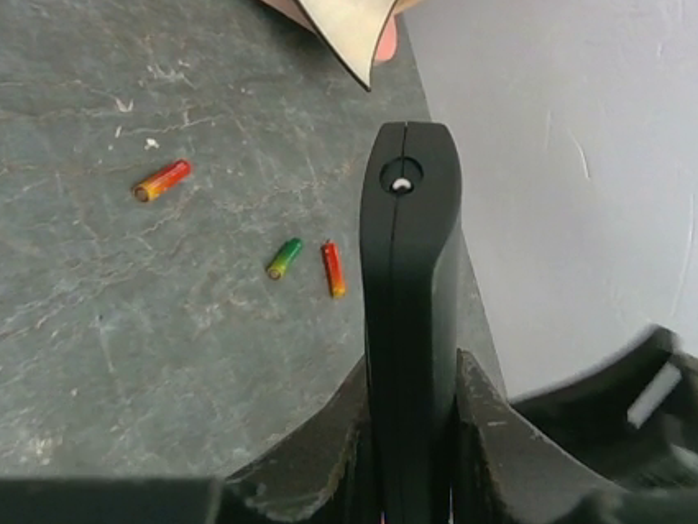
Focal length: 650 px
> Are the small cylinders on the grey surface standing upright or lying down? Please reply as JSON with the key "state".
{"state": "lying down"}
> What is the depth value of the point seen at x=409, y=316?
0.085 m.
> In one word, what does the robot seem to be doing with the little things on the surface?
Collecting
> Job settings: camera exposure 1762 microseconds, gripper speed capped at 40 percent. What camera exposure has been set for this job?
The camera exposure is set to 1762 microseconds.
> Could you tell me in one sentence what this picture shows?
A wrist-camera view looks down past a long black object in the middle at a grey, veined surface with a few small colourful batteries lying on it, next to a plain pale area on the right.
